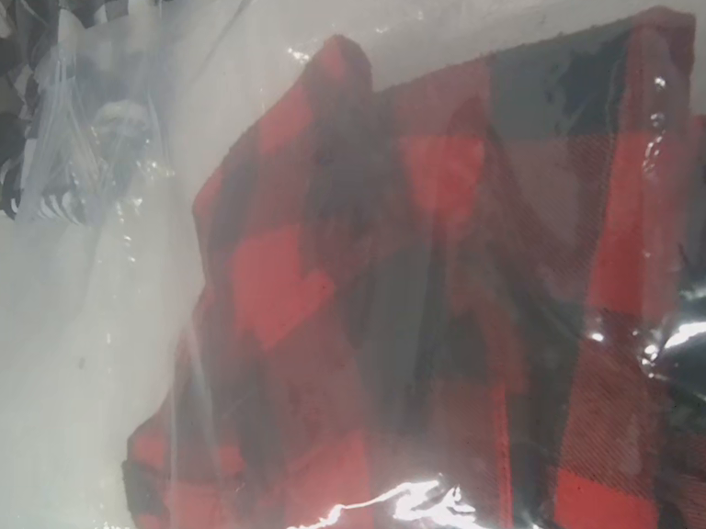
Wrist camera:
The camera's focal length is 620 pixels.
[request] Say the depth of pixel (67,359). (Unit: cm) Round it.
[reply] 43 cm
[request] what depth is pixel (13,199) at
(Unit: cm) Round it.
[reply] 49 cm
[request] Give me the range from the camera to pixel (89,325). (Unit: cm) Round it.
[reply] 41 cm
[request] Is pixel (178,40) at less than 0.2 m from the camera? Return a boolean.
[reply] false
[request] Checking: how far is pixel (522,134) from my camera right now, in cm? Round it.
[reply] 18 cm
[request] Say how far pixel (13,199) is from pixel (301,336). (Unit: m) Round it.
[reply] 0.40 m
